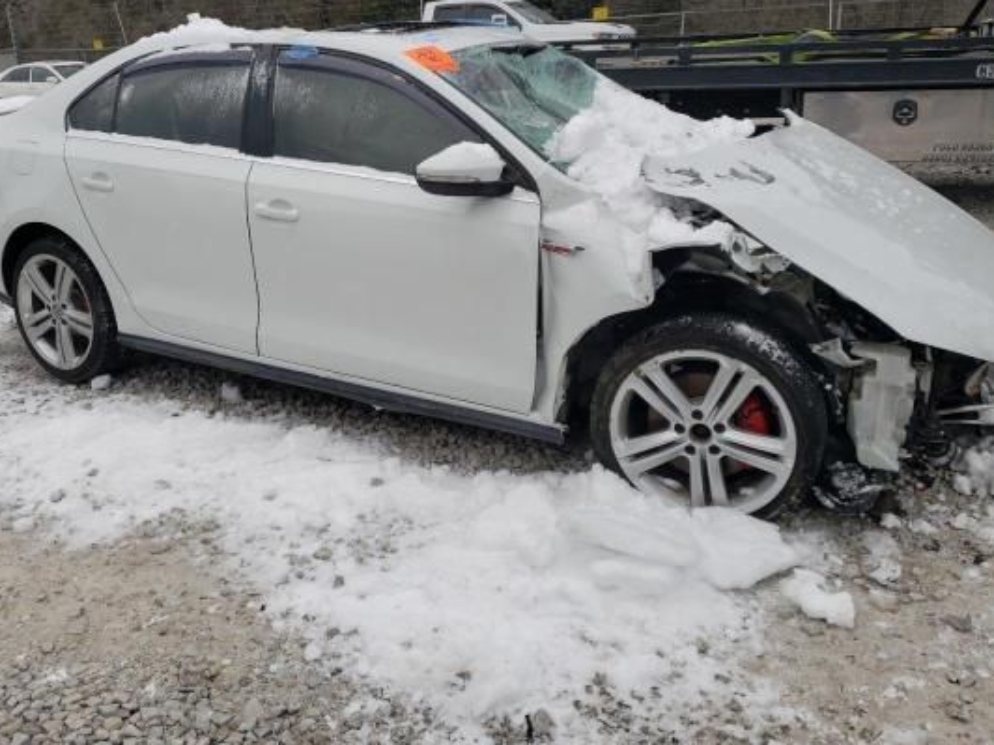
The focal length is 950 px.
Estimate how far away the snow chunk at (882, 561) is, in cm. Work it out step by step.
Endpoints: (882, 530), (882, 585)
Physical span ≈ 17.6 cm
Apparent span = 585 - 530 = 55 px
Depth = focal length · physical span / apparent span = 950 · 17.6 / 55 = 304.0 cm
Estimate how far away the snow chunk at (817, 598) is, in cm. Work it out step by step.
Endpoints: (781, 579), (854, 624)
Physical span ≈ 25.5 cm
Apparent span = √((854 - 781)² + (624 - 579)²) = 86 px
Depth = focal length · physical span / apparent span = 950 · 25.5 / 86 = 281.7 cm
